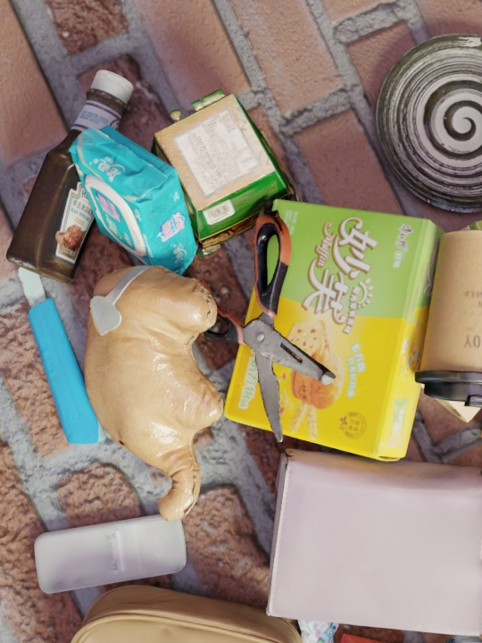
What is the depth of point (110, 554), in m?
0.751
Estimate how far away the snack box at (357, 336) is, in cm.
73.4
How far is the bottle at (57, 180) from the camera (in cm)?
75.1
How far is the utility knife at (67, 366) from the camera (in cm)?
77.0
